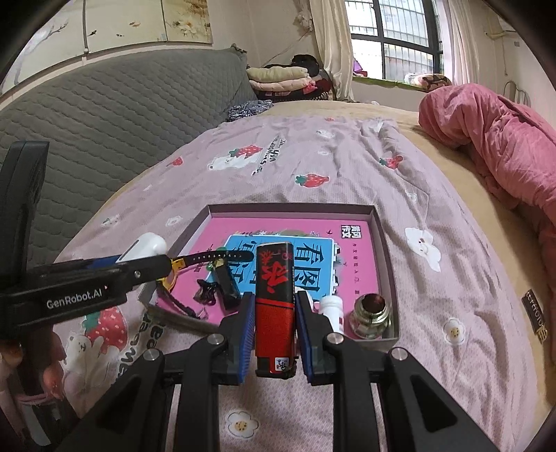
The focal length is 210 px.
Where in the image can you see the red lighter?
(274, 299)

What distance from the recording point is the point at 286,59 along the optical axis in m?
1.82

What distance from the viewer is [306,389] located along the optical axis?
165 mm

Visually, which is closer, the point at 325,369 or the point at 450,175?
the point at 325,369

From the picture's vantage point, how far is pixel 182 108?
2.685 ft

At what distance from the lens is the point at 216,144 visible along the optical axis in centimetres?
68.9

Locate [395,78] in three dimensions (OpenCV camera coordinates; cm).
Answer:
(177.0, -244.7, 207.9)

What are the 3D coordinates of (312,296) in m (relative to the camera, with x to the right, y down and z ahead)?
(0.043, 0.062, 0.243)

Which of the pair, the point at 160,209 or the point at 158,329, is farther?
the point at 160,209

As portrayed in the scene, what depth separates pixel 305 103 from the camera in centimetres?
128.9

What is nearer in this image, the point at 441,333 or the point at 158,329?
the point at 441,333

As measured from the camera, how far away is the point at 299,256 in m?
0.29

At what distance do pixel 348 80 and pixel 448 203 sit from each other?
2267mm

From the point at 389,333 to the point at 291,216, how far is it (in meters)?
0.24

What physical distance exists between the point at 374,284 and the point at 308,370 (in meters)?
0.20

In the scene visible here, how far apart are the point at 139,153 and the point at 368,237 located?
83.3 centimetres

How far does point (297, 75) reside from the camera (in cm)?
133.5

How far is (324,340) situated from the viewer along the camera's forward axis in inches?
2.96
